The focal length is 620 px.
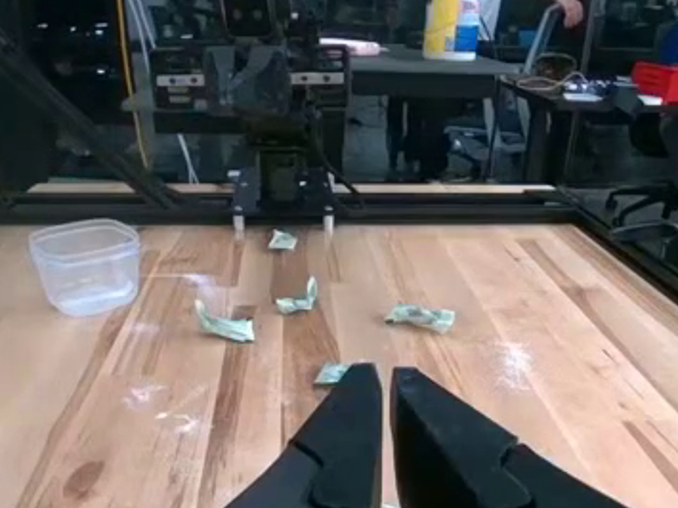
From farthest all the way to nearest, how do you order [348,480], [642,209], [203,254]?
1. [642,209]
2. [203,254]
3. [348,480]

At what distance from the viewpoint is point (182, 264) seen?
627 mm

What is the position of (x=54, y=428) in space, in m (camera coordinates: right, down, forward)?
(-0.178, 0.109, 0.379)

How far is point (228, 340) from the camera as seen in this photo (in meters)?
0.489

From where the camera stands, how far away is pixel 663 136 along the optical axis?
102.42 inches

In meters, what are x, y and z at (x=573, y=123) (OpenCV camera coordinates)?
(0.918, -0.509, 2.453)

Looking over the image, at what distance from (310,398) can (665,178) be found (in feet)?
10.216

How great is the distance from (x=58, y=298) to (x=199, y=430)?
20.8cm

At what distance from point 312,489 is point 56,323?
0.499 m

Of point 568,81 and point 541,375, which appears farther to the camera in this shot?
point 568,81

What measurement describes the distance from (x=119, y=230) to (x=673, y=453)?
0.472 metres

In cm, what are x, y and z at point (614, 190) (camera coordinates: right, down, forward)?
(135.4, -31.2, 307.5)

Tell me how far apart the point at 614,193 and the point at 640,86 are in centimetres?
80.7

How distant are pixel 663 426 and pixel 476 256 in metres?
0.303

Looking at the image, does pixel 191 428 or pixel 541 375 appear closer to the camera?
pixel 191 428

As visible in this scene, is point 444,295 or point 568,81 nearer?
point 444,295

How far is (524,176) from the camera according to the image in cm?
266.6

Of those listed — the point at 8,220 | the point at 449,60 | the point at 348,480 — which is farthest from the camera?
the point at 449,60

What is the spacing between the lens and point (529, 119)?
8.428 feet

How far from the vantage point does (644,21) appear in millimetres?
3217

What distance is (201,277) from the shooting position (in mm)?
598

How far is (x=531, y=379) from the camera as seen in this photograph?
447 millimetres

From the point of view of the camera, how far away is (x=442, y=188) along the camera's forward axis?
86.4cm
